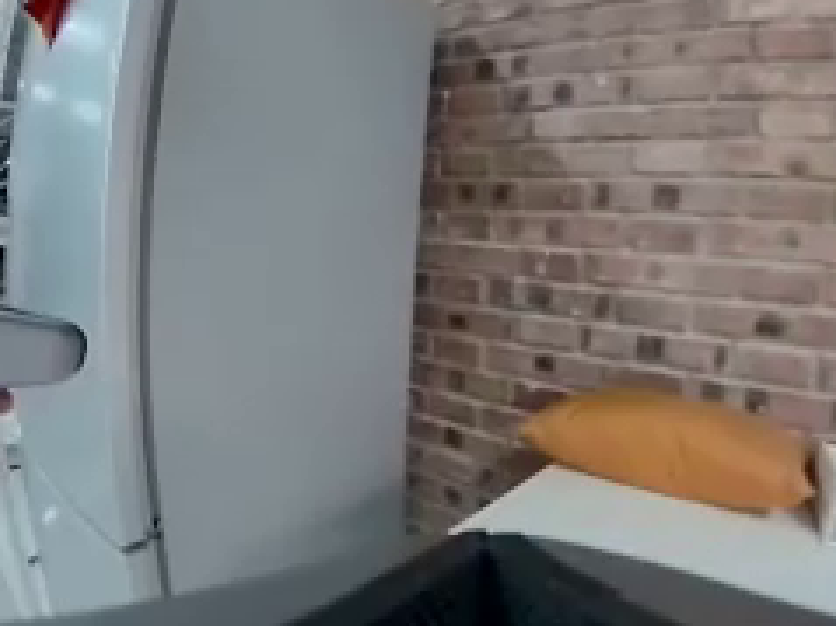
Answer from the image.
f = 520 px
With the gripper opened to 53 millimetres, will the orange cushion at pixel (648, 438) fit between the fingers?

no

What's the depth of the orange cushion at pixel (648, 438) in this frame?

635 millimetres

